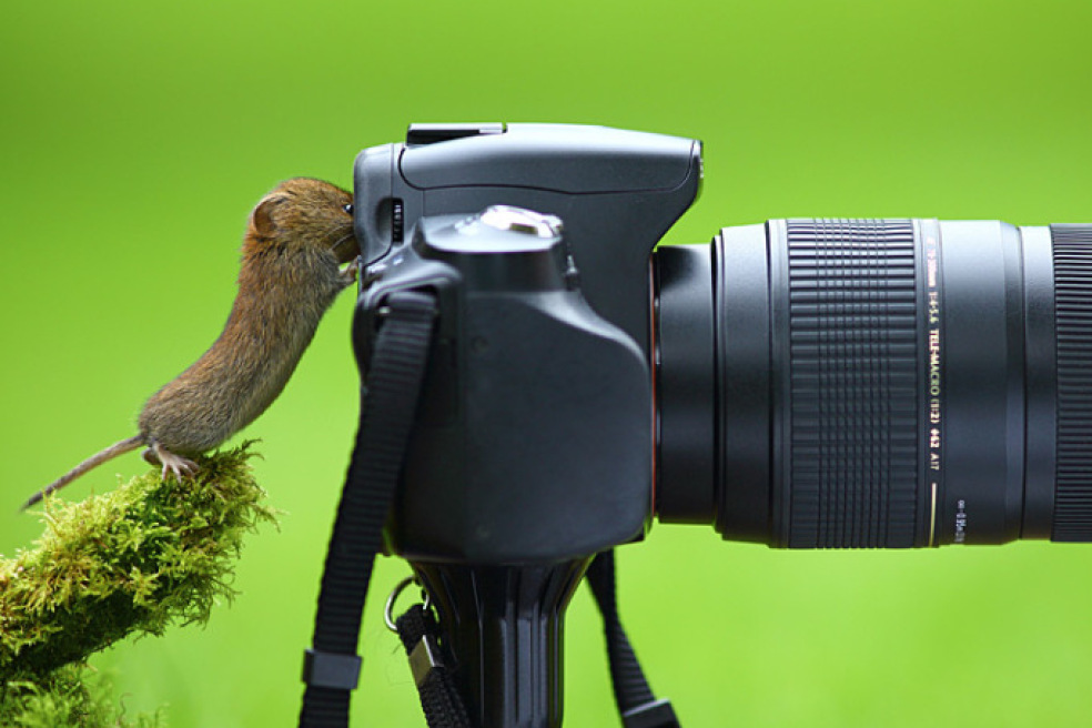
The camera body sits 42.1 cm from the camera.
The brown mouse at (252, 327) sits 48.5 cm from the camera.
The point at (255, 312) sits 48.5 cm from the camera.
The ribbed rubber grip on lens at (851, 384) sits 46.4 cm from the camera.
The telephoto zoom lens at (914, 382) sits 46.4 cm from the camera.
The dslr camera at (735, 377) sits 46.5 cm from the camera.
